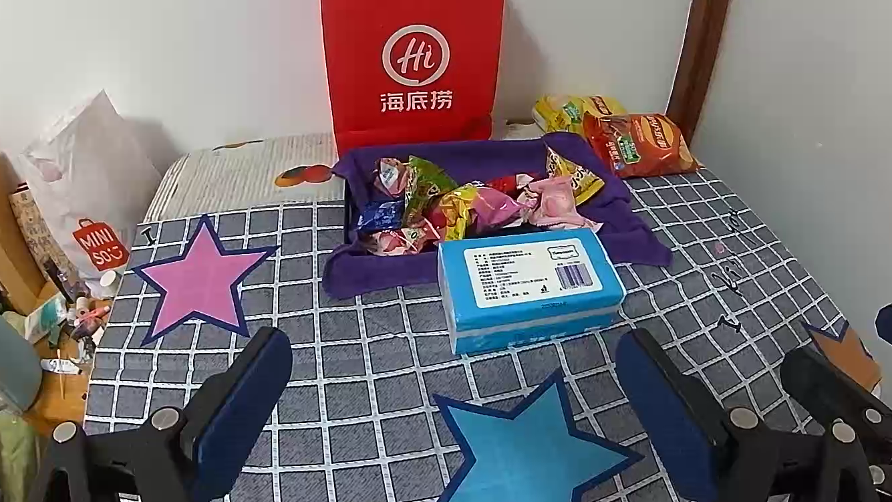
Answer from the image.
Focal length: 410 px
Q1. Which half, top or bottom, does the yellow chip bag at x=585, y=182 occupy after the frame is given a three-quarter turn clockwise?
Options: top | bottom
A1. top

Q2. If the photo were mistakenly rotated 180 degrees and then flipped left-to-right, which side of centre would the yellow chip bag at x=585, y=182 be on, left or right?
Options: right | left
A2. right

